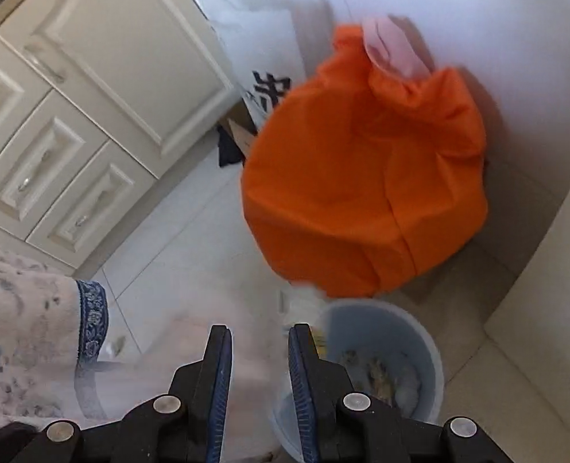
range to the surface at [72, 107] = 72.5 centimeters
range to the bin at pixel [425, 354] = 43.1 centimeters
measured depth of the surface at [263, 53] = 51.7 centimeters
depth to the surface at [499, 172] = 46.2 centimeters
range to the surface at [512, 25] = 25.4 centimeters
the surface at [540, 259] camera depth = 30.3 centimeters
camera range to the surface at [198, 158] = 109.3 centimeters
